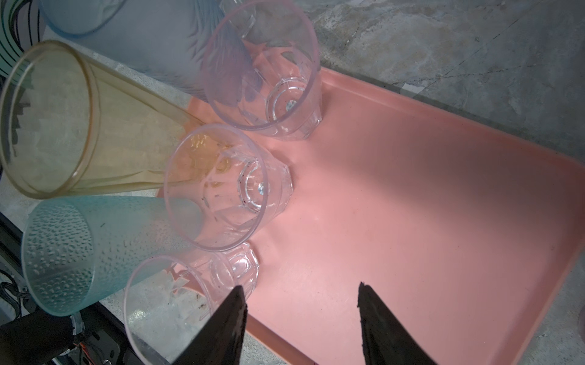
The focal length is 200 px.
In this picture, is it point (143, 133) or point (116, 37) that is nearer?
point (116, 37)

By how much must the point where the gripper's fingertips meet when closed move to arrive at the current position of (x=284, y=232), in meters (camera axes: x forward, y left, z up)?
(0.130, 0.015, -0.003)

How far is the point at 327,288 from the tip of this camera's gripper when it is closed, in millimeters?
133

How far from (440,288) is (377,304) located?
156 mm

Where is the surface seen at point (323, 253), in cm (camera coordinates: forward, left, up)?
(21.5, -2.7, -7.1)

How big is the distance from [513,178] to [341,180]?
14.6cm

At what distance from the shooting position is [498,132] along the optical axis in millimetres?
179

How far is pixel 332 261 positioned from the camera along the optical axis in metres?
0.212

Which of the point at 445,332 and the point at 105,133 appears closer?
the point at 105,133

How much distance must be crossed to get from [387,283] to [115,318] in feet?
1.198

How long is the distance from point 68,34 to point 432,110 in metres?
0.260

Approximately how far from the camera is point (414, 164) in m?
0.196

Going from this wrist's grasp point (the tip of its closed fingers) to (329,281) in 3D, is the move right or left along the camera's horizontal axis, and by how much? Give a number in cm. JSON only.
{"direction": "right", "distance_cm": 3.2}

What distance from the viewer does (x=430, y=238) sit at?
0.192 meters

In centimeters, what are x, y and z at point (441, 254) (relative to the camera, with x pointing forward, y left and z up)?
(19.0, -13.3, -6.4)

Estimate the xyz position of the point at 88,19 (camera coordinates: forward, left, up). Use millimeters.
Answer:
(112, 114, 81)

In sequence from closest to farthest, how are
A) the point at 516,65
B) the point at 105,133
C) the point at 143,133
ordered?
the point at 105,133
the point at 143,133
the point at 516,65

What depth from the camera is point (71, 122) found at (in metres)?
0.108

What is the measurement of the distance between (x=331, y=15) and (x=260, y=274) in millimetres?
275

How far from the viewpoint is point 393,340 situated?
0.208 feet

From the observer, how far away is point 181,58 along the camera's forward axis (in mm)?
148

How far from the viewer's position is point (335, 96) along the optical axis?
0.705 ft

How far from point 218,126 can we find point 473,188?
22.2cm

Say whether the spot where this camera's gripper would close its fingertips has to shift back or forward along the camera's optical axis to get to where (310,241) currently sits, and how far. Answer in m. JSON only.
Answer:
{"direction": "forward", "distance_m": 0.123}

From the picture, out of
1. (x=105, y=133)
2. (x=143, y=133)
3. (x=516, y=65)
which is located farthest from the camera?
(x=516, y=65)

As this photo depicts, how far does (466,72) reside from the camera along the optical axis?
19.0 cm
